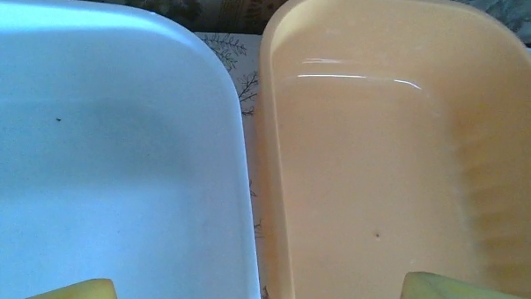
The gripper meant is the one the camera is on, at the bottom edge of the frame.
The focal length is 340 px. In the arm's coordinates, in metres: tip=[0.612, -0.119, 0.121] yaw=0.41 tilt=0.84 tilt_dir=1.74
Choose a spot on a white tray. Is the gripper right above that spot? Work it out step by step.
White tray: pixel (99, 175)
Where the gripper would land: (212, 293)
Error right in the image ≈ -0.063 m
Error up in the image ≈ 0.060 m
Image right, in the arm's axes = (cos(yaw), sin(yaw)) = (cos(0.41), sin(0.41)) = (0.917, 0.399)
Image up, in the arm's axes = (-sin(yaw), cos(yaw)) = (-0.399, 0.917)
Move = error right × image right + error up × image up = -0.063 × (0.917, 0.399) + 0.060 × (-0.399, 0.917) = (-0.082, 0.030) m
Target = tip + move = (0.612, -0.119) + (-0.082, 0.030) = (0.530, -0.089) m
Length of the move = √((-0.082)² + 0.030²) = 0.087 m
Lined up (within 0.02 m)? 0.087 ≥ 0.02, so no
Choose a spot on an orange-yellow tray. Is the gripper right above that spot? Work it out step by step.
Orange-yellow tray: pixel (381, 175)
Where the gripper would land: (212, 293)
Error right in the image ≈ 0.106 m
Error up in the image ≈ 0.071 m
Image right, in the arm's axes = (cos(yaw), sin(yaw)) = (cos(0.41), sin(0.41)) = (0.917, 0.399)
Image up, in the arm's axes = (-sin(yaw), cos(yaw)) = (-0.399, 0.917)
Move = error right × image right + error up × image up = 0.106 × (0.917, 0.399) + 0.071 × (-0.399, 0.917) = (0.069, 0.107) m
Target = tip + move = (0.612, -0.119) + (0.069, 0.107) = (0.681, -0.012) m
Length of the move = √(0.069² + 0.107²) = 0.127 m
Lined up (within 0.02 m)? 0.127 ≥ 0.02, so no
